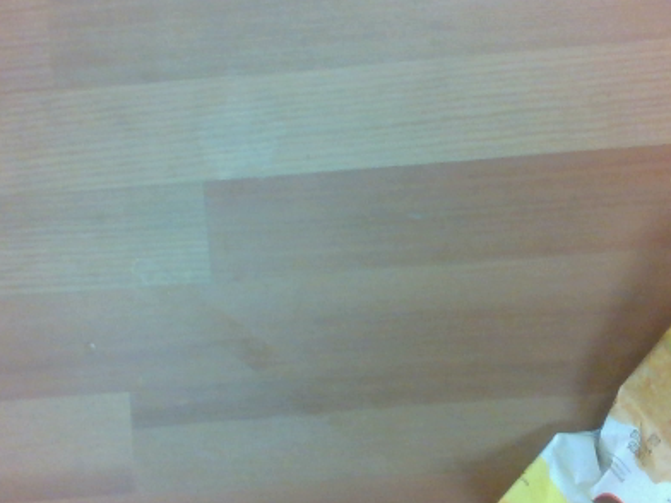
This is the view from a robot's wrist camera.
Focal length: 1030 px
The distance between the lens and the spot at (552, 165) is 445 millimeters.
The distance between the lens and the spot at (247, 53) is 445 millimeters.
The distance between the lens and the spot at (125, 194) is 444 millimeters.
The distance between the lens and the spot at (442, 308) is 444 millimeters.
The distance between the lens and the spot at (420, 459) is 443 millimeters.
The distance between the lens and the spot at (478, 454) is 443 millimeters.
